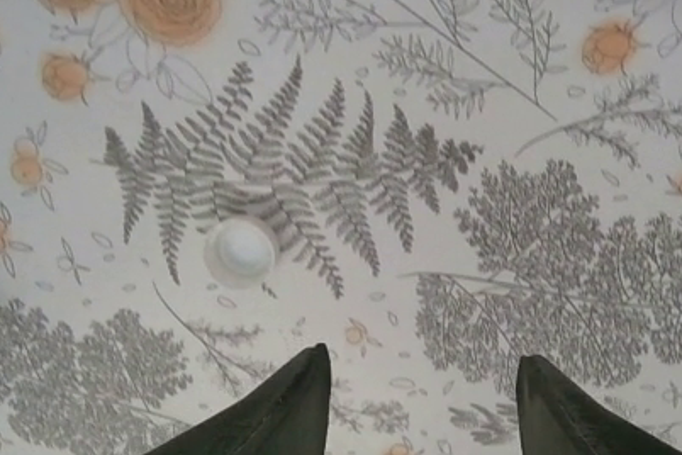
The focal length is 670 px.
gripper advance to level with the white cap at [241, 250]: 4.4 inches.
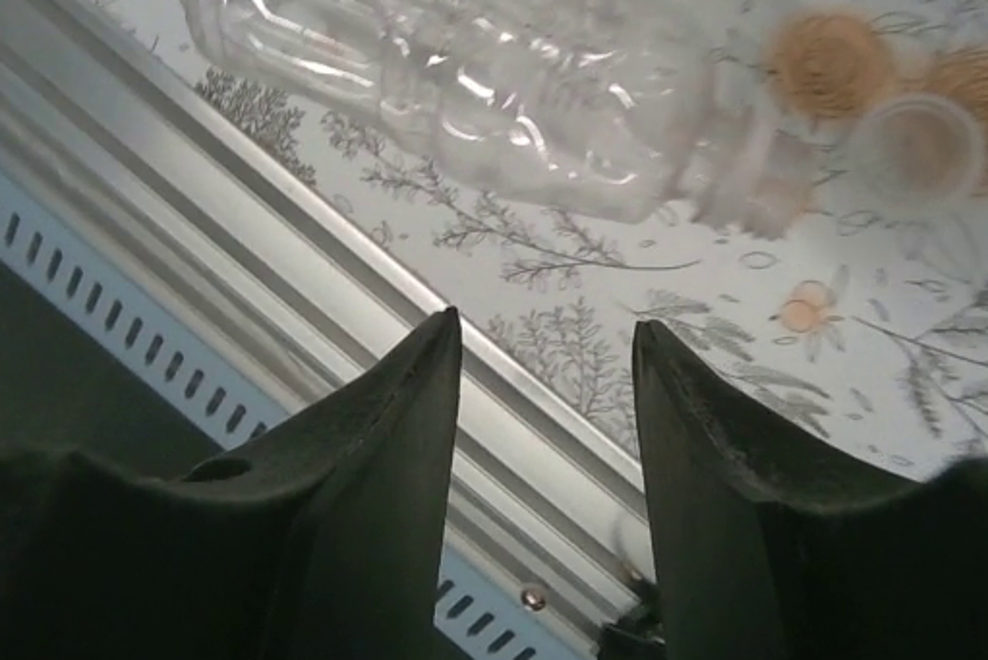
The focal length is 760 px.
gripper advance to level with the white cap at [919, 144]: 2.7 inches.
